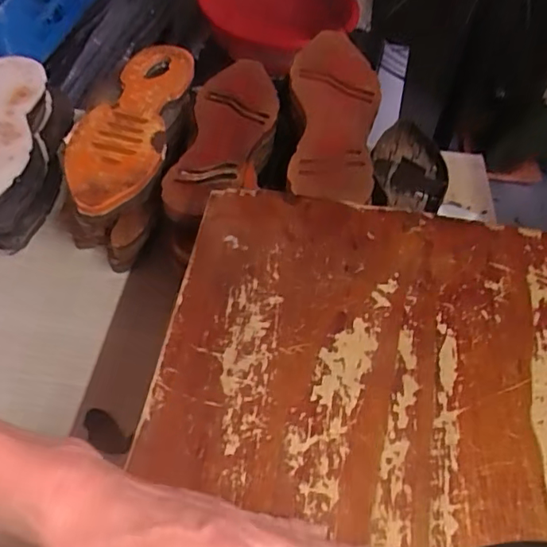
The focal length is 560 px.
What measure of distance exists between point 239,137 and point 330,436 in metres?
0.397

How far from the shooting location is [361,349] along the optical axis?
414 millimetres

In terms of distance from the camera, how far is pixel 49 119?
777mm

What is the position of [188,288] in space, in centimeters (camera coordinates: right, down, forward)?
(-6.6, 1.2, 44.1)

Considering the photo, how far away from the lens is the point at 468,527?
1.133ft

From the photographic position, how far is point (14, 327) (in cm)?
64.1

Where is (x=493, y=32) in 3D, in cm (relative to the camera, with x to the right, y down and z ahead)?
(36.9, -40.5, 94.3)

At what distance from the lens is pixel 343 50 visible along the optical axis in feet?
2.372

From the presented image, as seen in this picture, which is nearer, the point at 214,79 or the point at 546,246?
the point at 546,246

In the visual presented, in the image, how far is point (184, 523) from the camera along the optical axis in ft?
0.870

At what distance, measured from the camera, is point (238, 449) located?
1.210 ft

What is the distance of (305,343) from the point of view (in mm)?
414

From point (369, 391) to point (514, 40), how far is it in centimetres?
83.8

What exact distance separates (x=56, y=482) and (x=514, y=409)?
300 mm

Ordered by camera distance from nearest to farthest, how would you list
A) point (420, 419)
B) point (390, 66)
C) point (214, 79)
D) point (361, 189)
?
point (420, 419) < point (361, 189) < point (214, 79) < point (390, 66)

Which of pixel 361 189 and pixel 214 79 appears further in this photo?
pixel 214 79

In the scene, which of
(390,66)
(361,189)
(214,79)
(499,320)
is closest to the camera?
(499,320)

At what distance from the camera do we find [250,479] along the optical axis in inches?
14.05

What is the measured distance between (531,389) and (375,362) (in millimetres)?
112

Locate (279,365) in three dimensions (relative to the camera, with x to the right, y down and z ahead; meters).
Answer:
(0.004, 0.066, 0.404)

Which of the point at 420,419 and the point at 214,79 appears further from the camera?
the point at 214,79

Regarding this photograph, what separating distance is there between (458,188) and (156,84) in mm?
452

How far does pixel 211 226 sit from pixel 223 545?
26.9cm
